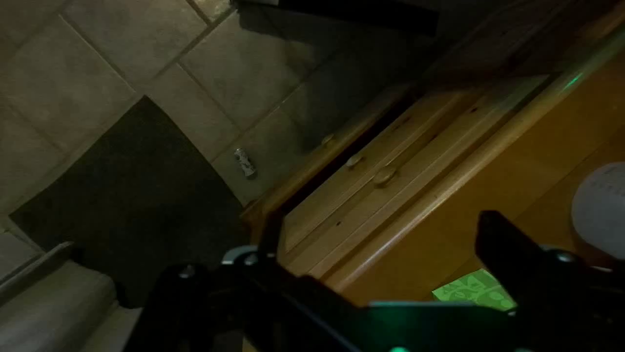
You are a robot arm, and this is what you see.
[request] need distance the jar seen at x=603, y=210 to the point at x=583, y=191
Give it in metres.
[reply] 0.031
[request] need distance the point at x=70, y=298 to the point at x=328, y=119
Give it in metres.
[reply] 1.036
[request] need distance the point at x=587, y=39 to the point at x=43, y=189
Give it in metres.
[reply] 1.461
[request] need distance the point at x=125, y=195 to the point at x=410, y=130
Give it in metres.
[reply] 0.977
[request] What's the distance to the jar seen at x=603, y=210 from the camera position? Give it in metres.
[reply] 0.392
